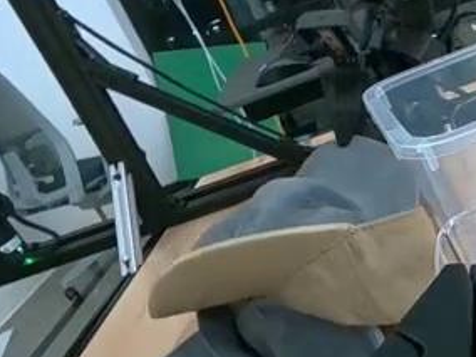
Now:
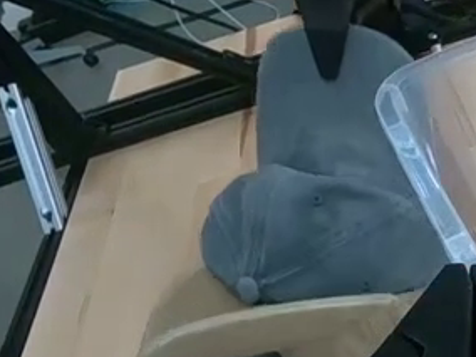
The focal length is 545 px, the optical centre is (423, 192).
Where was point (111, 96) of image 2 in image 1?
[194, 188]
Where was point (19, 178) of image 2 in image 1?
[111, 246]
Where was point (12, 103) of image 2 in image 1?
[118, 176]
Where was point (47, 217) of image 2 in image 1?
[126, 263]
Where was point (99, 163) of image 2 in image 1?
[173, 231]
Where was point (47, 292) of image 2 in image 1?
[114, 309]
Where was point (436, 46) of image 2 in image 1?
[448, 127]
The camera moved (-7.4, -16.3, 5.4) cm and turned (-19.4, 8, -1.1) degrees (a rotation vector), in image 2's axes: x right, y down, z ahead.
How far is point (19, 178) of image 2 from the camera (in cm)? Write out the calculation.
Same point in image 1: (111, 246)
Lens distortion: too large to triangulate
Depth ≈ 61.8 cm
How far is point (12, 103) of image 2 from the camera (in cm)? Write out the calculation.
Same point in image 1: (118, 176)
Lens distortion: too large to triangulate
Depth ≈ 54.6 cm
